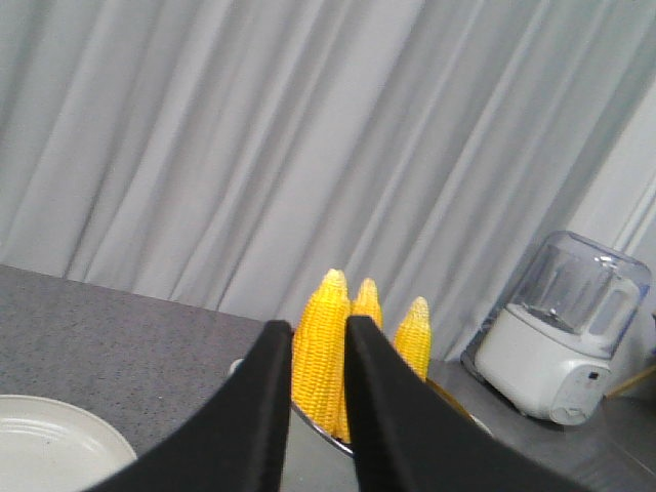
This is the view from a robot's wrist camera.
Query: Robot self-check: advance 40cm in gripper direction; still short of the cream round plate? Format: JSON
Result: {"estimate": false}
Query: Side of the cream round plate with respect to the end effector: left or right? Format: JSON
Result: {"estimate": "left"}
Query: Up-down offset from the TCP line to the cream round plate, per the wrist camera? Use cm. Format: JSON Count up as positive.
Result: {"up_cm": -27.7}
